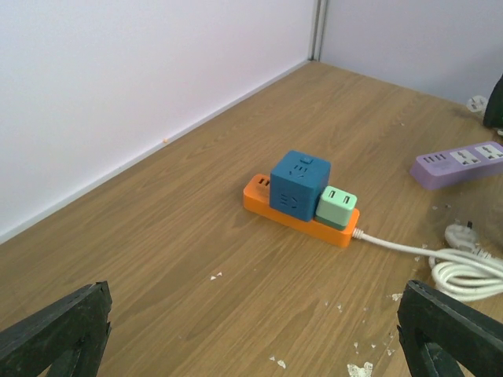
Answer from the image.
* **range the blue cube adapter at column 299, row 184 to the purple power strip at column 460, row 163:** 29.1cm.
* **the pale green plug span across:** 4.1cm.
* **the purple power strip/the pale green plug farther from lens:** The purple power strip.
